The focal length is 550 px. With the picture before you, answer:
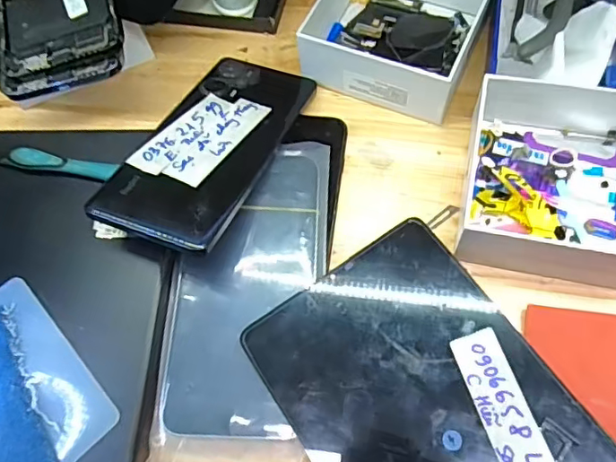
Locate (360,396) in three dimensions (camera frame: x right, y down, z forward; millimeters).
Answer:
(27, 83, 282)

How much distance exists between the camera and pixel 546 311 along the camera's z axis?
0.303 meters

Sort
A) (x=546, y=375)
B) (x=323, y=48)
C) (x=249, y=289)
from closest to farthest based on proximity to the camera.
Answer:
(x=546, y=375)
(x=249, y=289)
(x=323, y=48)

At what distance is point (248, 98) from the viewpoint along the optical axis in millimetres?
358

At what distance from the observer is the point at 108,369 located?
0.297m

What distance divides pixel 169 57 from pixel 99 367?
22.3cm

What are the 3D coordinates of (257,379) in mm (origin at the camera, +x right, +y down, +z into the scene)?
(-26, 76, 288)

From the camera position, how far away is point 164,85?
393 millimetres

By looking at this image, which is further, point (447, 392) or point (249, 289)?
point (249, 289)

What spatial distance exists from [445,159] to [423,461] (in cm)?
17.7

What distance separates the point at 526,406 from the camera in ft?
0.888

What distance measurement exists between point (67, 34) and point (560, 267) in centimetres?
32.6

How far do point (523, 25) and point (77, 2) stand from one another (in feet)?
0.944

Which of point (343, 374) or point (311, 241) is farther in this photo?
point (311, 241)

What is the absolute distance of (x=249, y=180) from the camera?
31.8 centimetres

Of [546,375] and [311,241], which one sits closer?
[546,375]

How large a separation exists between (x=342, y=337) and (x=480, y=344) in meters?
0.071

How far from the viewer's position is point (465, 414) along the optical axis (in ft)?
0.895

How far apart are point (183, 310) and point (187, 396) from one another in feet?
0.151

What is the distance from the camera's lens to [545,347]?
0.967ft

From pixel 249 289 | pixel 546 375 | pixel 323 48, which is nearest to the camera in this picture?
pixel 546 375

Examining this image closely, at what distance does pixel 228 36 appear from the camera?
0.401 meters

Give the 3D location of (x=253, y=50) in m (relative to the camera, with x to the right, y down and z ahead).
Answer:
(-0.040, -0.130, 0.394)
